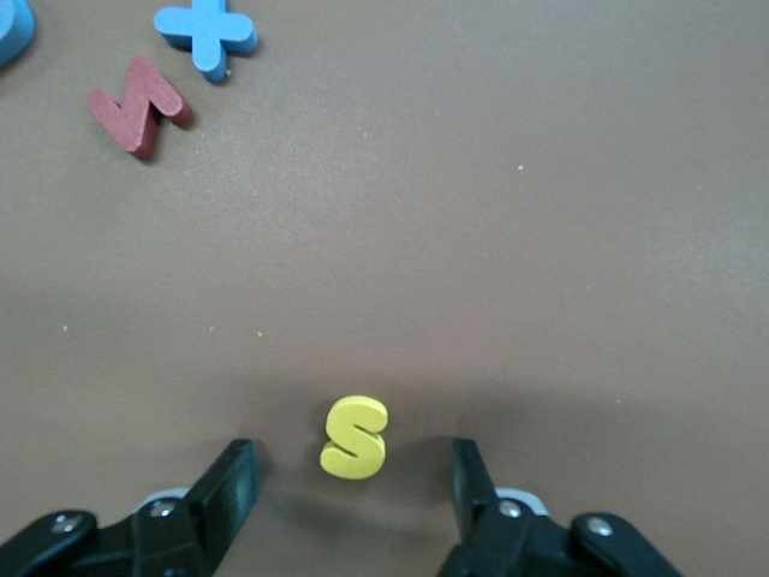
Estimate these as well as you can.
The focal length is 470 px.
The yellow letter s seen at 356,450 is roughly 1.8 cm across.
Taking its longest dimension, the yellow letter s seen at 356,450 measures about 2.6 cm.
